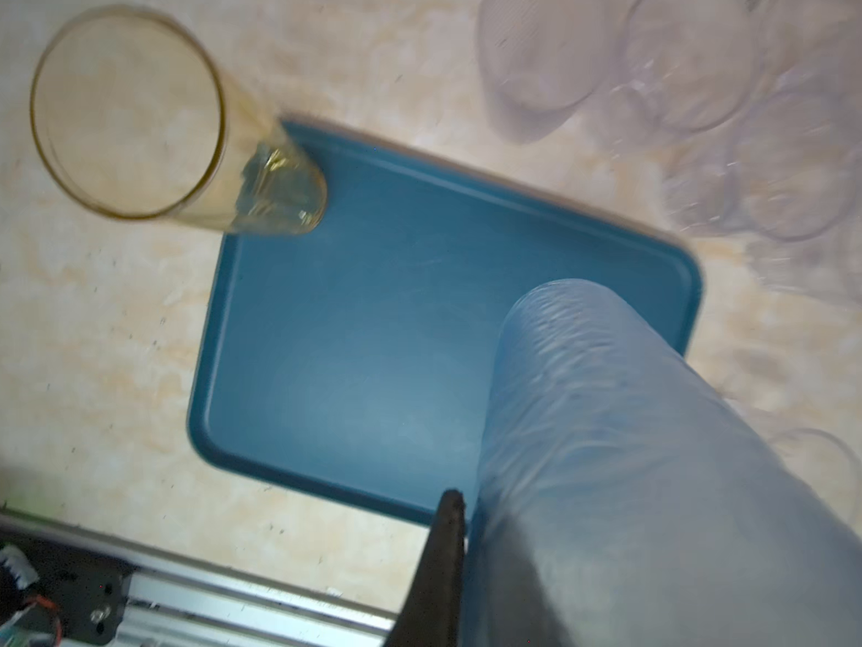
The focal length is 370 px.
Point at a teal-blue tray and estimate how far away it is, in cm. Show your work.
Pixel: (369, 306)
Edges: (388, 516), (490, 175)
Span in the image = √((490 - 388)² + (516 - 175)²) = 356 px
True span ≈ 28.5 cm
Distance = focal length · true span / span in the image = 370 · 28.5 / 356 = 29.6 cm
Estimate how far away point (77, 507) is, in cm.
32.0
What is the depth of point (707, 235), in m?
0.313
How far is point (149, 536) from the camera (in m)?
0.323
